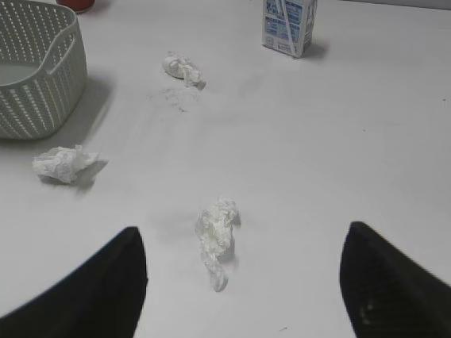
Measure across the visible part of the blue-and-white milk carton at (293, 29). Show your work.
Real span ≈ 6.8 cm
Edge pixels: (262, 29), (313, 29)
Span in pixels = 313 − 262 = 51 px
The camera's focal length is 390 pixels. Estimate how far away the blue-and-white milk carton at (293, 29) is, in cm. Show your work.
Distance from the camera = focal length × real span / span in pixels = 390 × 6.8 / 51 = 52.0 cm
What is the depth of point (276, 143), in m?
0.43
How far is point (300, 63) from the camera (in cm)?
52.0
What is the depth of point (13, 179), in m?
0.40
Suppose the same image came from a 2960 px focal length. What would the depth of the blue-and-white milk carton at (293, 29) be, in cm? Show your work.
Distance from the camera = focal length × real span / span in pixels = 2960 × 6.8 / 51 = 394.7 cm
